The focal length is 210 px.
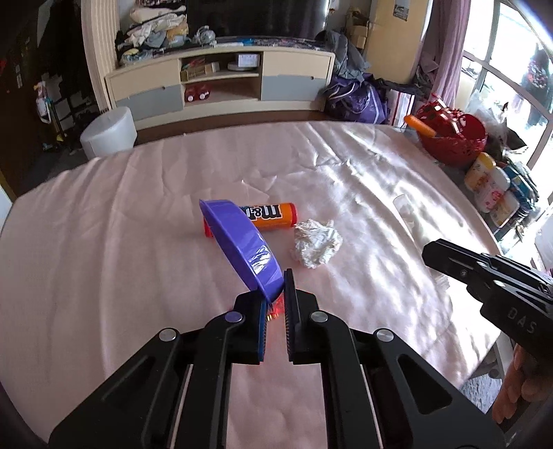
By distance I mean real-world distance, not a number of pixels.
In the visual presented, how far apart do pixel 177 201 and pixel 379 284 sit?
261mm

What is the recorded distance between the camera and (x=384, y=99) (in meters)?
1.295

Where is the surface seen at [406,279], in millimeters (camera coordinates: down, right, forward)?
(66, 151, 209)

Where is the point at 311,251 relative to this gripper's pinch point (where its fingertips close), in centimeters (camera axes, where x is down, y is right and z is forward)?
(-0.7, 3.3, 7.2)

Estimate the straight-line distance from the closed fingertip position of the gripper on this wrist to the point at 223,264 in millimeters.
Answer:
94

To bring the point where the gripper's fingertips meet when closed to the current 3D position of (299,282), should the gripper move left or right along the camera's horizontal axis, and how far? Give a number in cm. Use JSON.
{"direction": "right", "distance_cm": 2.2}

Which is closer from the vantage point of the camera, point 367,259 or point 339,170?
point 367,259

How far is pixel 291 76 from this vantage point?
1.141 m

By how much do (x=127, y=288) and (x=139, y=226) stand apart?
0.080m

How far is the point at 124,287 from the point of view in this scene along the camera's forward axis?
6.86 inches

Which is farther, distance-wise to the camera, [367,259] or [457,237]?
[457,237]

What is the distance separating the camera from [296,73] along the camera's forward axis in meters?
1.132

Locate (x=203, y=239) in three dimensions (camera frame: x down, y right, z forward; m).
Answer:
(0.018, -0.080, 0.222)

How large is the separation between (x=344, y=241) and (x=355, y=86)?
4.972 feet

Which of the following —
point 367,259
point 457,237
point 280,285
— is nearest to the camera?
point 280,285

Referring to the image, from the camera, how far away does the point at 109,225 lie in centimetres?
21.6

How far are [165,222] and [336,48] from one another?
1685mm

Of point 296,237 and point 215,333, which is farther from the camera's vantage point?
point 296,237

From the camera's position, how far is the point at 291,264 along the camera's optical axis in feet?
0.701

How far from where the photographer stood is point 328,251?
203 millimetres

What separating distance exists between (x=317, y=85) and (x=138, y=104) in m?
1.200

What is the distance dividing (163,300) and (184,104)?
139.7cm

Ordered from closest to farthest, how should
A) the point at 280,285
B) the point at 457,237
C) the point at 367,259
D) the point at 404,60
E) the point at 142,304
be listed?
the point at 280,285 < the point at 142,304 < the point at 367,259 < the point at 457,237 < the point at 404,60

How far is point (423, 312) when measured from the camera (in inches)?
7.21

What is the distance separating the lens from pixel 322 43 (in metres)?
1.232

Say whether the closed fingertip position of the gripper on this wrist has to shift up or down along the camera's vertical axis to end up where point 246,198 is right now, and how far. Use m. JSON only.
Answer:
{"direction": "up", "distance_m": 0.065}

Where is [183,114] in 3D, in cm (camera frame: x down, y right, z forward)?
(-70.6, -61.1, 116.6)
